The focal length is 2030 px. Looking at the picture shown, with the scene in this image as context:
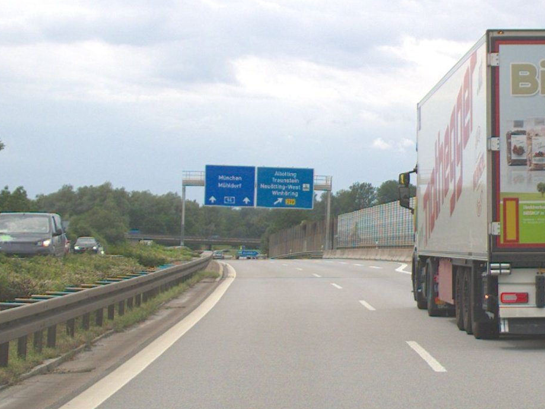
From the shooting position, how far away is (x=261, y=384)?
20.1m

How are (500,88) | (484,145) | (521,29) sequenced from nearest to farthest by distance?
(521,29) → (500,88) → (484,145)

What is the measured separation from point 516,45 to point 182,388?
7.16 metres

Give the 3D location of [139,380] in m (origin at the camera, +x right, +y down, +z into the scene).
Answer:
(-1.33, 1.74, 20.24)

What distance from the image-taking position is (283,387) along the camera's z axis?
19342mm

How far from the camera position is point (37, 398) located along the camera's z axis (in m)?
18.7

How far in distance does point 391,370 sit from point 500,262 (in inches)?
210

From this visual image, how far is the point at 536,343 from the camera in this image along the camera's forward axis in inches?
1046

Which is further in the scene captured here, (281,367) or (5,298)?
(281,367)

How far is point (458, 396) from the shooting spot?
18.4m

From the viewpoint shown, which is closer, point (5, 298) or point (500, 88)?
point (5, 298)

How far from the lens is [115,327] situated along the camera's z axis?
29.7 m

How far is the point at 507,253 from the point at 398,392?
6.66 m

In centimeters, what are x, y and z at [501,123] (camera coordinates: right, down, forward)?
(293, -103, 2590)

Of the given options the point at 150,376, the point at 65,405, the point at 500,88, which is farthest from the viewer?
the point at 500,88

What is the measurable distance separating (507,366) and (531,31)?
4.41m

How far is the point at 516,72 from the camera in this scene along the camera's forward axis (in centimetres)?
2427

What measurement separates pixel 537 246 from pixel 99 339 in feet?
20.3

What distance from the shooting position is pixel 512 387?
755 inches

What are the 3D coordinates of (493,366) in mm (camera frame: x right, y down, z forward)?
(2414, 1760, 22153)

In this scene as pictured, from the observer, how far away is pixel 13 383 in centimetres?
1947

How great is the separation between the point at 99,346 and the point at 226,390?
737 cm

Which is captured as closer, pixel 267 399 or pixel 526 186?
pixel 267 399
